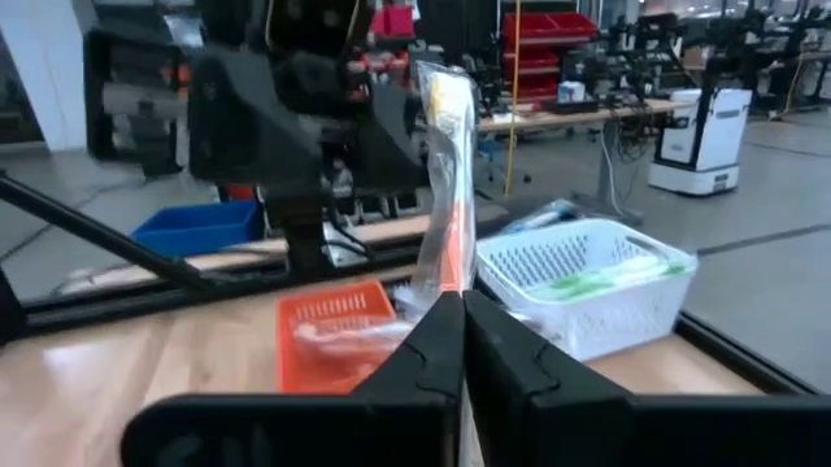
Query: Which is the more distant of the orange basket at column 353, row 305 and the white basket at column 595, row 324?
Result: The orange basket
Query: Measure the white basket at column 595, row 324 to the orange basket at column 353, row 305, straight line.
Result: Approximately 250 mm
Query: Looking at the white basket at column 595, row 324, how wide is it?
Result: Approximately 189 mm
